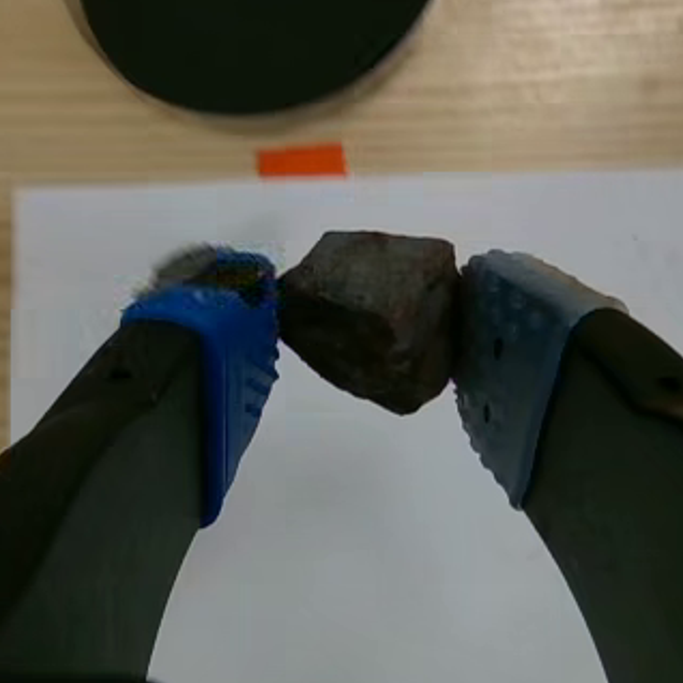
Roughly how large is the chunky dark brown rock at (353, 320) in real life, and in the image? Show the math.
Actual size: about 2.7 cm
Edge pixels: (280, 316), (453, 327)
Size in the image = sqrt((453 - 280)^2 + (327 - 316)^2) = 173 px
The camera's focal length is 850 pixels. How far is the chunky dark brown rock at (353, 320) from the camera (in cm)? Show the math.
Depth = focal length * actual size / size in the image = 850 * 2.7 / 173 = 13.3 cm
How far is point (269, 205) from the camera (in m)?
0.191
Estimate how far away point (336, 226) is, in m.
0.190
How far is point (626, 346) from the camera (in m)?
0.098
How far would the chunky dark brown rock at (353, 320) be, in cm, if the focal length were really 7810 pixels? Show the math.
Depth = focal length * actual size / size in the image = 7810 * 2.7 / 173 = 121.9 cm
